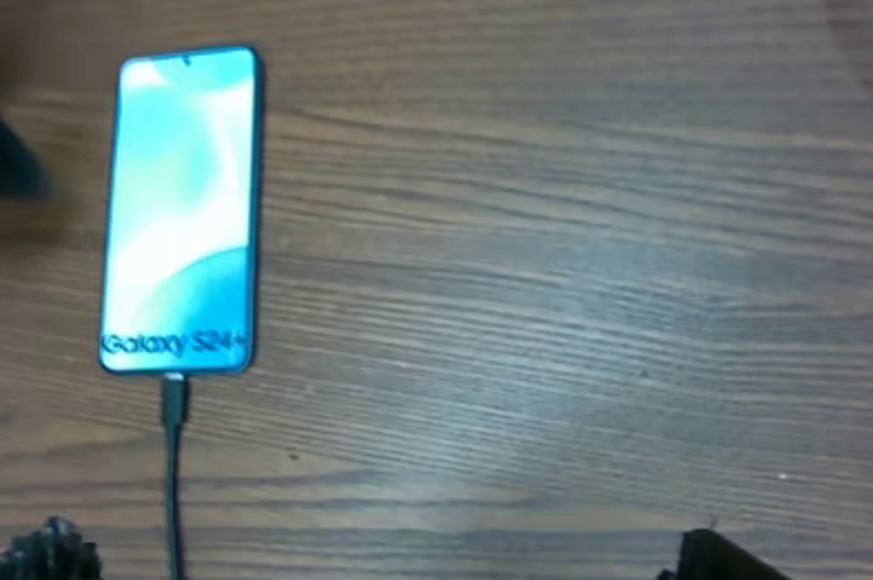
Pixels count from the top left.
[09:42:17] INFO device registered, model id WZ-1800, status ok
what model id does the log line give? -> the model id in the log is WZ-1800.
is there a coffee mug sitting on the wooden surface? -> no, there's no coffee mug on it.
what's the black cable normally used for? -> charging or transferring data
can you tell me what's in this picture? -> a phone with a bright blue and white screen lies on a brown wood-grain surface with a dark cable plugged into its bottom end, and parts of dark objects show at the edges.
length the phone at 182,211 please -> 157 mm.
